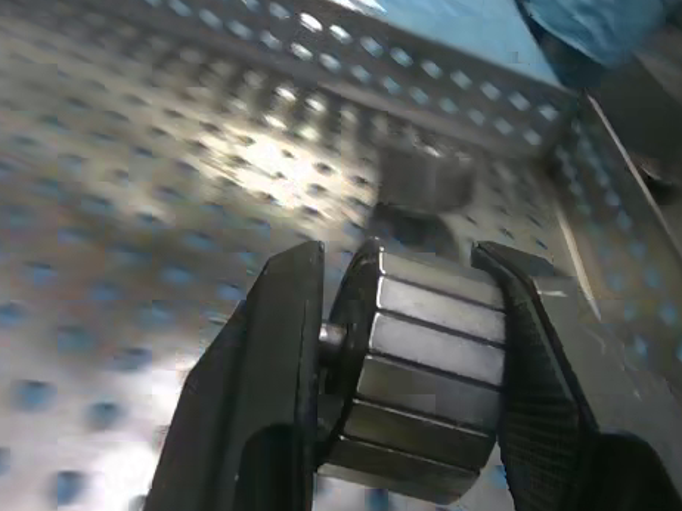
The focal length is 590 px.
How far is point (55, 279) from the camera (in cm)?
15.3
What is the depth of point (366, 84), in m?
0.276
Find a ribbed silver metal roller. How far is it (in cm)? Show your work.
Position in the image: (415, 335)
Endpoints: (383, 486), (440, 259)
Size in the image = √((440 − 383)² + (486 − 259)²) = 234 px
Real size ≈ 3.2 cm
Depth = focal length × real size ÷ size in the image = 590 × 3.2 ÷ 234 = 8.1 cm
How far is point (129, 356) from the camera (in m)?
0.143
